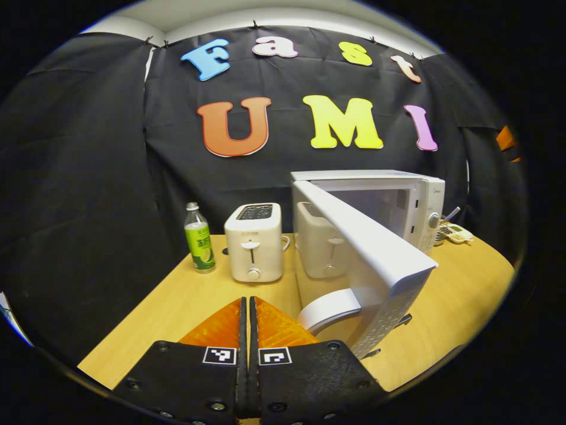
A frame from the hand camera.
camera to pixel (x=219, y=270) distance pls
Tell me briefly.

It's roughly 45.4 cm from the lens.

How far away does the table at (x=173, y=307) sit from the point where this was shot? Tell me briefly.

Roughly 29.5 cm from the viewpoint.

Pixel (x=270, y=301) — depth? Tell me briefly.

Pixel (x=270, y=301) sits about 34.2 cm away.

